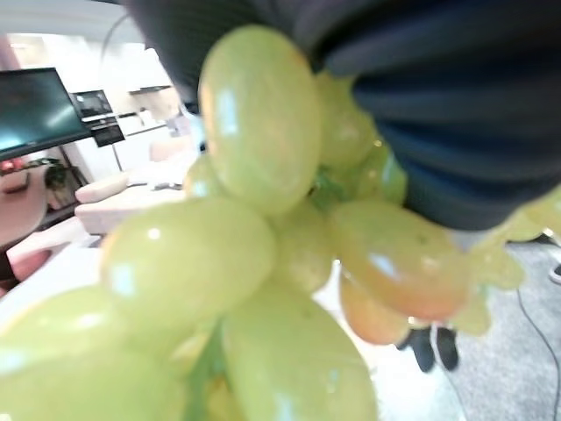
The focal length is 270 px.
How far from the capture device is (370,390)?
5.0 centimetres

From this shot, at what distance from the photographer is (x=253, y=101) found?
0.050m

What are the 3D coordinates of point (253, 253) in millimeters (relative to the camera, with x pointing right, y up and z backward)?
(-6, -6, -51)

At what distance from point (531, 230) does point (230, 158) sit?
0.153m

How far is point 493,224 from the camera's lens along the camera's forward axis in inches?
2.44

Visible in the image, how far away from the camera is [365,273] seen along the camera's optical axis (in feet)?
0.209

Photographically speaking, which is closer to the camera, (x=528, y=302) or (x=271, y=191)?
(x=271, y=191)

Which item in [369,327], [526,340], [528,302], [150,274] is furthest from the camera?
[528,302]

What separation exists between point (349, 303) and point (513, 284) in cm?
12.7

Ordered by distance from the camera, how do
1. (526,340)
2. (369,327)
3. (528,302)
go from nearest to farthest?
1. (369,327)
2. (526,340)
3. (528,302)

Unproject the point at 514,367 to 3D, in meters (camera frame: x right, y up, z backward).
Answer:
(0.743, -0.472, -0.881)

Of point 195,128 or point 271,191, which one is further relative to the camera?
point 195,128

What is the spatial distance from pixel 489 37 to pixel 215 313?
2.25 inches

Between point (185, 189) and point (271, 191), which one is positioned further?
point (185, 189)

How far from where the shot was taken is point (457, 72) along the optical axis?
0.130 ft

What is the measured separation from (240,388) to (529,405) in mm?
1134

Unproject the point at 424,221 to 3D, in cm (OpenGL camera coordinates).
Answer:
(3.2, 0.0, -6.3)

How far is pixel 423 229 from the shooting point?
0.204 ft

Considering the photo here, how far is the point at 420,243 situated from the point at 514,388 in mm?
1129

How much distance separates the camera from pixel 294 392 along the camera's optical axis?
0.043m

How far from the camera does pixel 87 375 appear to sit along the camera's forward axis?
0.139 ft

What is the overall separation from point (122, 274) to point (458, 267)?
65 mm

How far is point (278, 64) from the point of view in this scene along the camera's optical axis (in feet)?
0.164
